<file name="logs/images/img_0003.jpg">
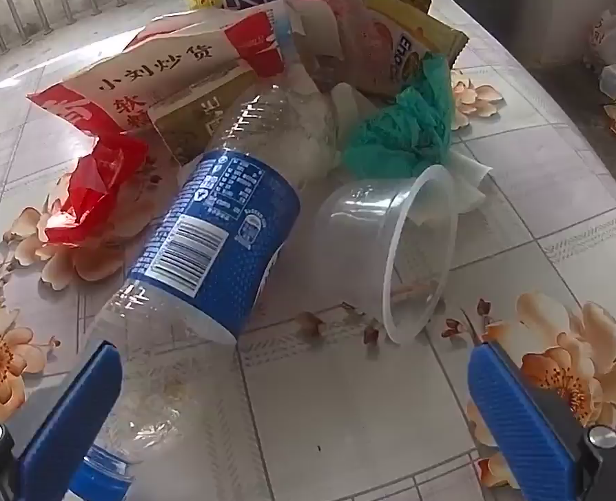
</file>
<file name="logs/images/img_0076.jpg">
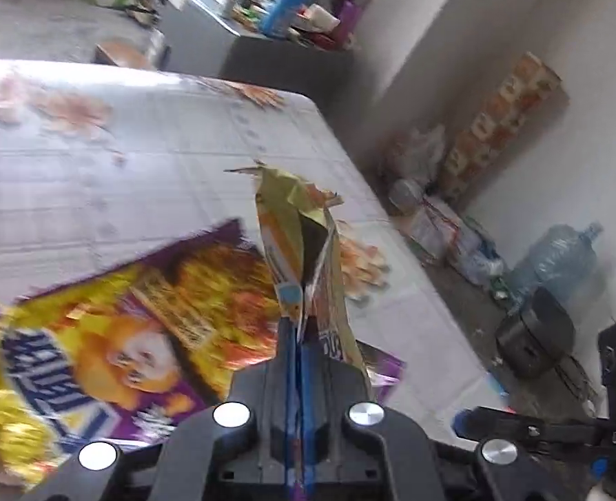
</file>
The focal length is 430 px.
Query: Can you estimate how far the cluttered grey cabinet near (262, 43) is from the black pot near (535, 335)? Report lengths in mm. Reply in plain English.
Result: I get 1141 mm.
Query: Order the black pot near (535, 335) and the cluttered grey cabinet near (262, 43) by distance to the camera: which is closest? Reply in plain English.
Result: I'd say the cluttered grey cabinet.
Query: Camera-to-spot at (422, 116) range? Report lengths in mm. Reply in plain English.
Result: Roughly 1592 mm from the viewpoint.
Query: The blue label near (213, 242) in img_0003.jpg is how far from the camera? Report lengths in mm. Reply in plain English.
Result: Looks like 197 mm.
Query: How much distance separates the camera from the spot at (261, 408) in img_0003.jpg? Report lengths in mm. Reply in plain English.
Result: It's 197 mm away.
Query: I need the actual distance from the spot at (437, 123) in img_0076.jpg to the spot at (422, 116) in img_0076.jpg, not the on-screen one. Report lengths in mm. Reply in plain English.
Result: About 136 mm.
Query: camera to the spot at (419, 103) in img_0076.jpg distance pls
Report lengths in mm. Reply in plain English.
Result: Somewhere near 1524 mm.
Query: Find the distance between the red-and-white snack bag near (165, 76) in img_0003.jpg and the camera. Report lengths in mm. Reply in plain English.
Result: It's roughly 255 mm from the lens.
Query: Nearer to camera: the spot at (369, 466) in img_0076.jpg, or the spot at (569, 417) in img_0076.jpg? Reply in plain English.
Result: It's the spot at (369, 466) in img_0076.jpg.
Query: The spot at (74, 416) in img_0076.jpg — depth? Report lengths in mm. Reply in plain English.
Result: Its depth is about 170 mm.
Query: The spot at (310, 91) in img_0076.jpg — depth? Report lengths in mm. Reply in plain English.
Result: 1289 mm or so.
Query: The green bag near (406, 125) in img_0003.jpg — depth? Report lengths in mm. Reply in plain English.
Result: Somewhere near 248 mm.
